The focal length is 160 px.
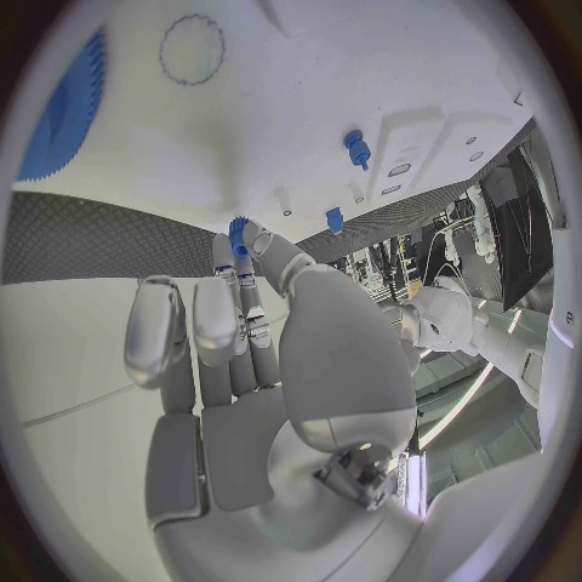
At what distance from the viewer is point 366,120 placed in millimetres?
74

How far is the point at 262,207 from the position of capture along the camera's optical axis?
0.483 ft

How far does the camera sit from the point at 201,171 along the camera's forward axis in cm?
8.3

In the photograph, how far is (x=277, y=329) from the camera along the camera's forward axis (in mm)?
1320

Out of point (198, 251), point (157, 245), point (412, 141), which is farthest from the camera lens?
point (198, 251)

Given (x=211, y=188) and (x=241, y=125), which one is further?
(x=211, y=188)

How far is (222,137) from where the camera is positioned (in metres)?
0.067

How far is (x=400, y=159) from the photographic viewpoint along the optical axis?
0.354ft

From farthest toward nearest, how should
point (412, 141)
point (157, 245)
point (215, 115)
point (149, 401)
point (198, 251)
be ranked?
point (149, 401) > point (198, 251) > point (157, 245) > point (412, 141) > point (215, 115)

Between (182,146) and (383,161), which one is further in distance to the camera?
(383,161)

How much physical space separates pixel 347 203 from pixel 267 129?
14.5cm

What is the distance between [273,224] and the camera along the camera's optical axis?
19.1cm

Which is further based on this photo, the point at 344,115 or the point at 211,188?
the point at 211,188

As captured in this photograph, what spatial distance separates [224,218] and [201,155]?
74 mm

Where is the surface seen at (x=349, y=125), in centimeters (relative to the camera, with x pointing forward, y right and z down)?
(7.8, 4.0, -8.2)

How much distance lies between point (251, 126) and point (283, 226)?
13.8 centimetres

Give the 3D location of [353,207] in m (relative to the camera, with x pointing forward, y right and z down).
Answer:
(0.203, 0.093, -0.091)

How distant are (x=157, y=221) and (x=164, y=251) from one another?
58mm

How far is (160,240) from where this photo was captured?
0.474 feet

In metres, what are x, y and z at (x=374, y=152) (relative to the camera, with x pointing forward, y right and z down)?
(0.102, 0.071, -0.088)

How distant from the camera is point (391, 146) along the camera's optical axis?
0.092 meters

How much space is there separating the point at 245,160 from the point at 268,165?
0.055 ft

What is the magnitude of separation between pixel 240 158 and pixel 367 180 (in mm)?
126
